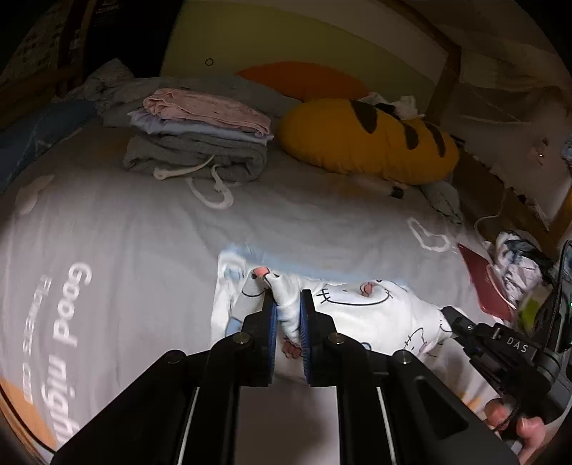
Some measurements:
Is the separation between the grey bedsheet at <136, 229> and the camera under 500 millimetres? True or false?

true

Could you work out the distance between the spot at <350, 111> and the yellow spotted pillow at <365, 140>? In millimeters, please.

~86 millimetres

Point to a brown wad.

not in frame

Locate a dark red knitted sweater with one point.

no dark red knitted sweater in this image

